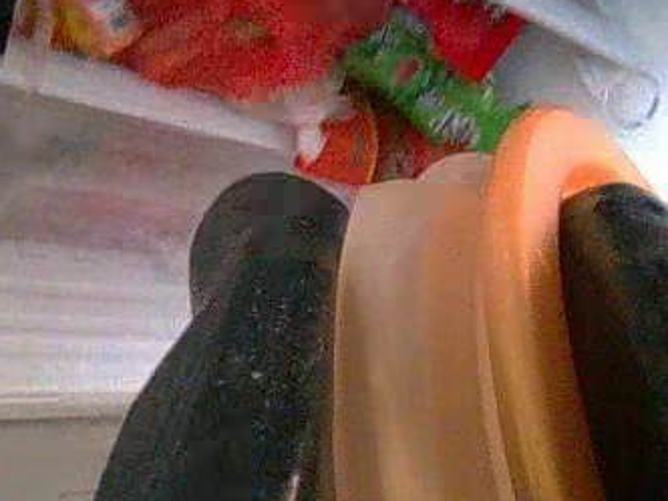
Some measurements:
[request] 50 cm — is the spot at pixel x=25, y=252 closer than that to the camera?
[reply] No
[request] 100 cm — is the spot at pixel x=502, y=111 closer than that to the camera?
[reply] Yes
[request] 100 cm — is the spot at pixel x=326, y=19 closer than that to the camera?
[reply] Yes
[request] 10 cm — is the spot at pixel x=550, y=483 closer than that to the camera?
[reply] Yes
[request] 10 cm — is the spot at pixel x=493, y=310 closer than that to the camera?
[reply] Yes
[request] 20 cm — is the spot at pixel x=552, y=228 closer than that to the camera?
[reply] Yes
